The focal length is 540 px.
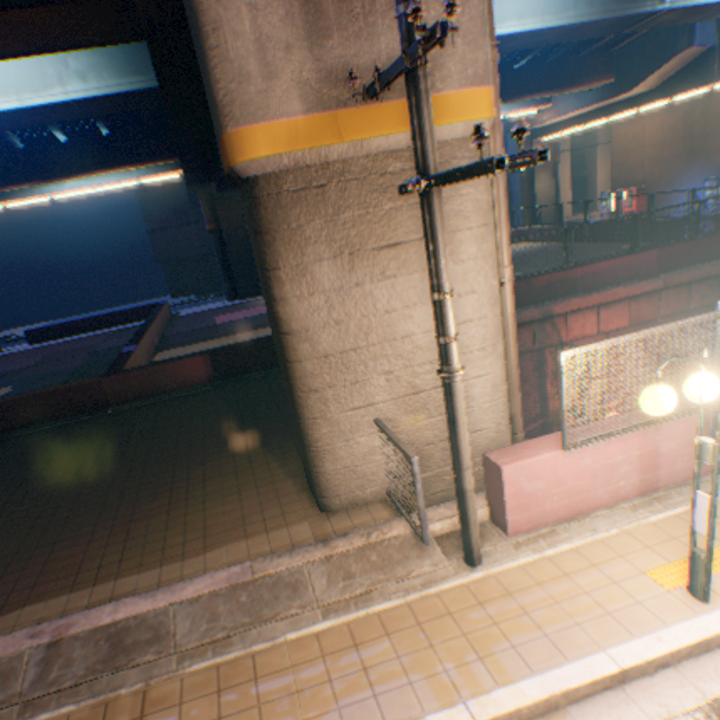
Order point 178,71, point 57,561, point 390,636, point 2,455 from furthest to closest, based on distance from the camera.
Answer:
point 2,455
point 178,71
point 57,561
point 390,636

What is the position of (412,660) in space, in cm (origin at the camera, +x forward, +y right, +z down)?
(483, 50, 290)

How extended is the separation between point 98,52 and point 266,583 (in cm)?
1374

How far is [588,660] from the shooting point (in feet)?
14.9

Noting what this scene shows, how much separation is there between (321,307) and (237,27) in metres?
2.97

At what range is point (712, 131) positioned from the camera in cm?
3246

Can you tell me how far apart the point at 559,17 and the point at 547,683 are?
59.1 ft

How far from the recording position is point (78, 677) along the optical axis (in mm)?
5175

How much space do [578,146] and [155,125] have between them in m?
45.0

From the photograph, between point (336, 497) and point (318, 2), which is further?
point (336, 497)

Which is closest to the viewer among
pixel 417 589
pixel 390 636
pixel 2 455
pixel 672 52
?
pixel 390 636

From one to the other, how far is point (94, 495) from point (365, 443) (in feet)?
18.1

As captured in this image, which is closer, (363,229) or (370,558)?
(370,558)

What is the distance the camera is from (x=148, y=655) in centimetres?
534

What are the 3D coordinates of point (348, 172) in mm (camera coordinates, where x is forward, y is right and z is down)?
(6592, -152, -2125)

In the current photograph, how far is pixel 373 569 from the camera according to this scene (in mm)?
6090

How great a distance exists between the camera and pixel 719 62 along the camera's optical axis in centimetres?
2588

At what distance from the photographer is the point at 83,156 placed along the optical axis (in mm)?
23941

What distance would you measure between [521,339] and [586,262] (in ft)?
10.8

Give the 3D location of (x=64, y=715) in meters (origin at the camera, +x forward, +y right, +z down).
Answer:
(4.80, -2.93, 3.53)

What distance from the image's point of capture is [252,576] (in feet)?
20.2

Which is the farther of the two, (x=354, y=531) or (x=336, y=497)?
(x=336, y=497)

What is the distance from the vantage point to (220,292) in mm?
47031
